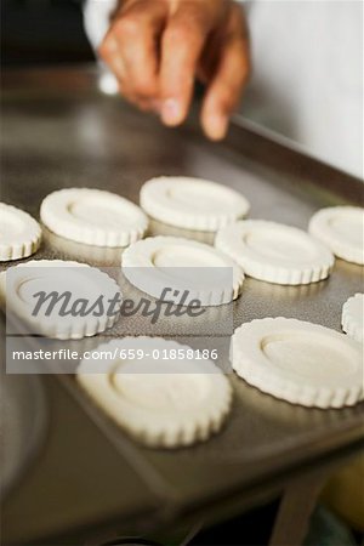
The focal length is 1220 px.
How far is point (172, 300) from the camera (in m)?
0.715
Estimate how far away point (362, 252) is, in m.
0.804
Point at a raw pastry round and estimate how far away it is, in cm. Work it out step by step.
Pixel: (157, 391)
Endpoints: (80, 364), (226, 415)
Size in pixels = sqrt((226 - 80)**2 + (415 - 364)**2) = 155 px
Actual size ~ 7.8 cm
Distance = focal length * actual size / size in pixels = 1220 * 7.8 / 155 = 61.4 cm
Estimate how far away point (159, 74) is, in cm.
87.2
